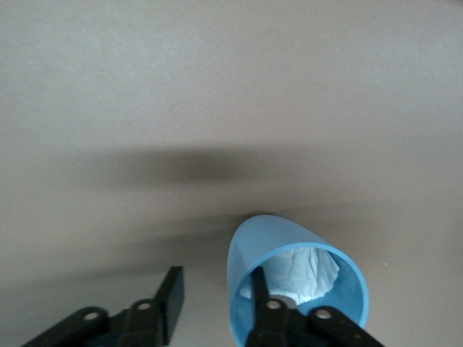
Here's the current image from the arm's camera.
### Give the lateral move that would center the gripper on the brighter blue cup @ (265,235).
32 millimeters to the right.

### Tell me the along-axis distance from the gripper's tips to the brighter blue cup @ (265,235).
25 millimeters.

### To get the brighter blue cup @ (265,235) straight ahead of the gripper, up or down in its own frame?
Up.

